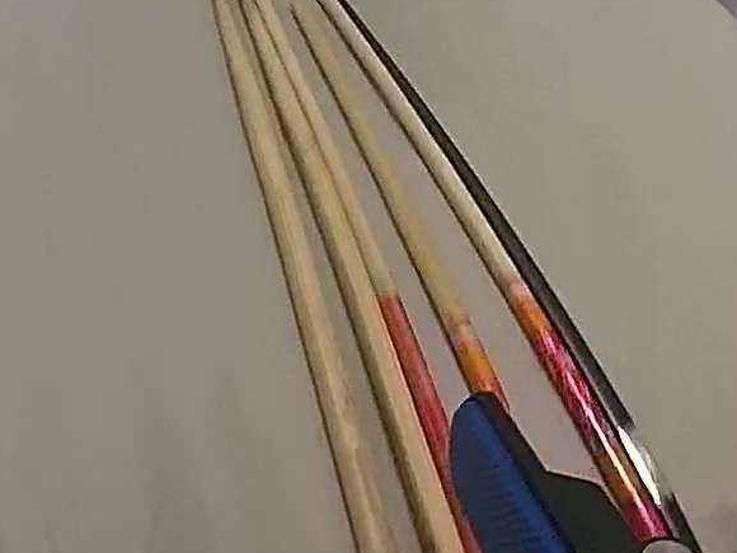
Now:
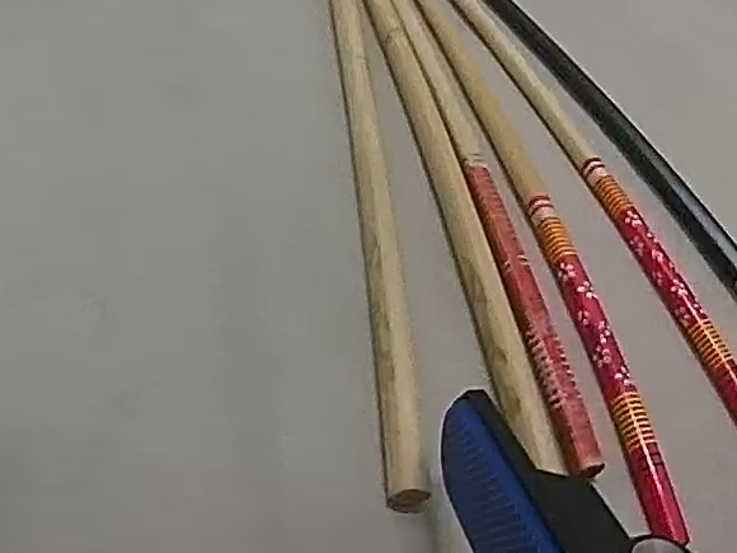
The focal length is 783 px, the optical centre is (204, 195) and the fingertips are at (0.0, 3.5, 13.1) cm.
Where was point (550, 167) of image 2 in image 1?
[471, 285]
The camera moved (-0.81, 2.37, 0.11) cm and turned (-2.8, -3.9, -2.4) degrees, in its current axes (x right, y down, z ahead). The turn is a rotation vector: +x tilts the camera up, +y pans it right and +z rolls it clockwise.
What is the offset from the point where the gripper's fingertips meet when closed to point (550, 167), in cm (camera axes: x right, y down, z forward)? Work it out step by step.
Same point in image 1: (471, 285)
Lens distortion: large, but it has little effect on this depth
Corrected for the turn = (471, 285) rotated by (2.8, 3.9, 2.4) degrees = (527, 261)
Shift in y = 261 - 167 = 94 px
Pixels from centre = 261 - 195 = 66 px
Depth = (focal length * move down - pixels from centre * move ahead) / shift = (783 * 2.37 - 66 * 0.11) / 94 = (1855.71 - 7.26) / 94 = 1848.45 / 94 = 19.7 cm
Right of the camera ~ 9.4 cm
Down from the camera ~ -0.8 cm
Offset = (right, down, depth) - fingertips = (9.4, -0.8, 19.7) - (0.0, 3.5, 13.1) = (9.4, -4.3, 6.6) cm
Between the fingers? no
